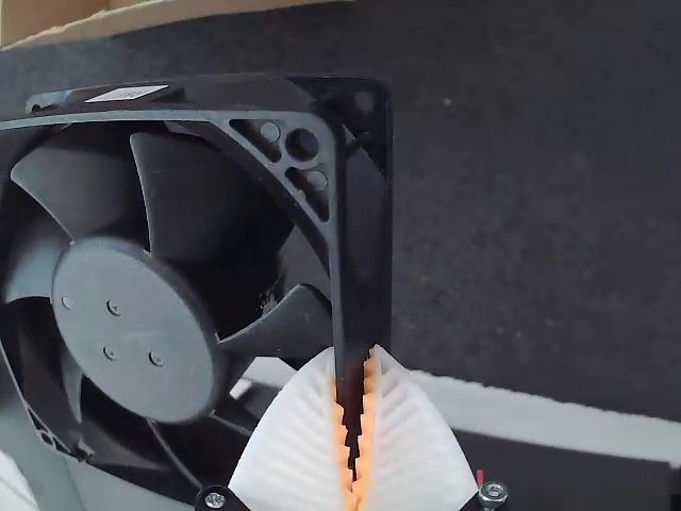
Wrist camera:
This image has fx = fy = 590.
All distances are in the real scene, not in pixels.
Quick check: how far is the spot at pixel (543, 236) from the spot at pixel (511, 289)?
around 3.0 centimeters
Tell me how far it is between the spot at pixel (532, 31) and the spot at pixel (375, 476).
around 19.6 centimeters
How far into the scene is the spot at pixel (543, 236), counting from the camera?
around 25.2 centimeters
Camera-to-spot at pixel (511, 289) range?
around 26.6 centimeters
How distant is the spot at pixel (432, 359) from the spot at pixel (197, 314)?
around 18.3 centimeters
Tell me the distance from the viewpoint to the spot at pixel (432, 359).
around 29.6 centimeters
Determine whether the spot at pixel (532, 31) or the spot at pixel (197, 314) is closer to the camera.
the spot at pixel (197, 314)
More than 17 centimeters between the camera and the spot at pixel (611, 493)? Answer yes or no.
yes
